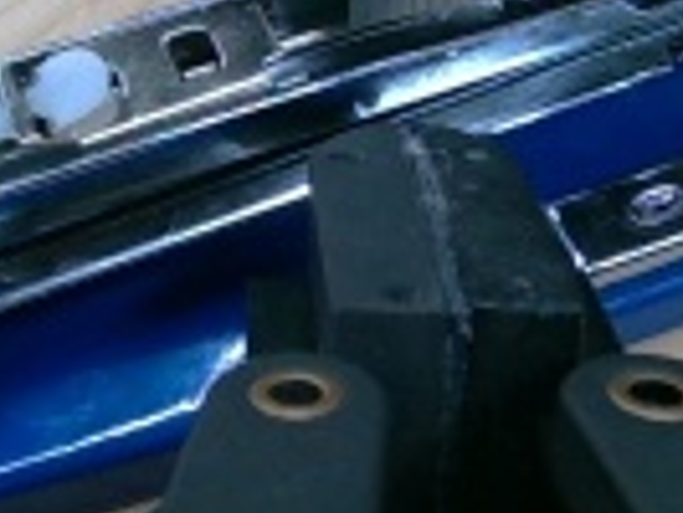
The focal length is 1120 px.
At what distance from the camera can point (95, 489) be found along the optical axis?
0.350 ft

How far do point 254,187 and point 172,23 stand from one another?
0.02m

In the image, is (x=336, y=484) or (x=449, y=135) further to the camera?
(x=449, y=135)

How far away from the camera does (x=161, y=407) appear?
0.11 metres

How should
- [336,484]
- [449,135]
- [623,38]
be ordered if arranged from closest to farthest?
[336,484]
[449,135]
[623,38]

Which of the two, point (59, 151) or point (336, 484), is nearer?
point (336, 484)

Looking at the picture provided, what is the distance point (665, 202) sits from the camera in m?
0.11

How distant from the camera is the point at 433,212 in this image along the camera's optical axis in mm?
74

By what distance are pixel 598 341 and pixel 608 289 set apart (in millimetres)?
51

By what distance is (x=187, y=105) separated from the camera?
9.9 centimetres

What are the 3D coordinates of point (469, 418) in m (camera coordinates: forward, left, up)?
(0.062, -0.007, -0.009)

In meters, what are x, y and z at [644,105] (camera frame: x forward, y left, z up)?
(0.117, -0.032, 0.016)

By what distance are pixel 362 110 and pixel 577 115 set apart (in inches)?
0.92

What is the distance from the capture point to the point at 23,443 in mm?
104

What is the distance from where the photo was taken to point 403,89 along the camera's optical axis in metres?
0.11

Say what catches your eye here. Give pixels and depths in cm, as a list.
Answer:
- stapler (53, 418): 10.5 cm

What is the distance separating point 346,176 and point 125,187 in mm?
29

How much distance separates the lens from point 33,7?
0.15 metres
